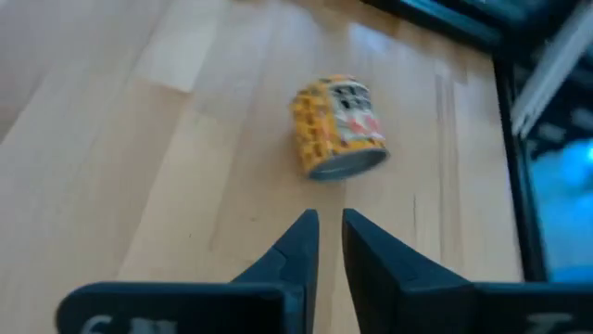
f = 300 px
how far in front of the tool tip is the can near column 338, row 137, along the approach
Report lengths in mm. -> 101
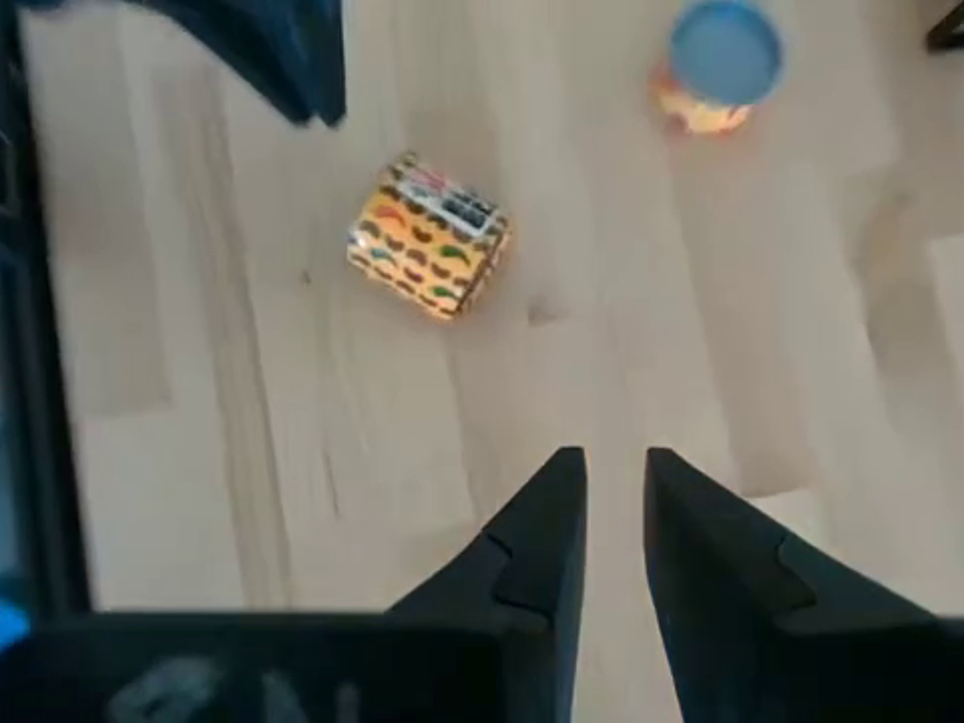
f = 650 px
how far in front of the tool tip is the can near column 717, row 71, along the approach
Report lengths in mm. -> 282
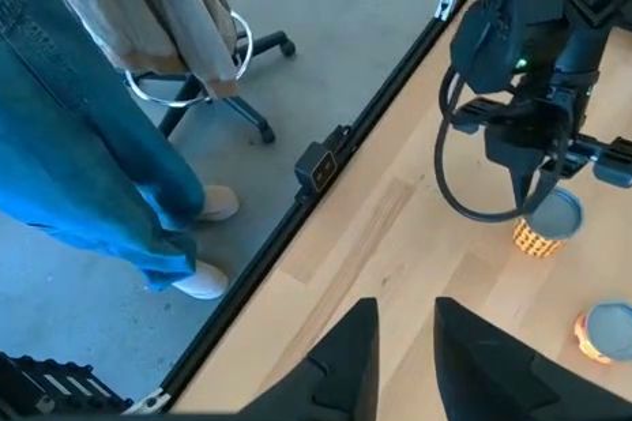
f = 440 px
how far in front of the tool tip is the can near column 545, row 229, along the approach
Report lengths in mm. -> 355
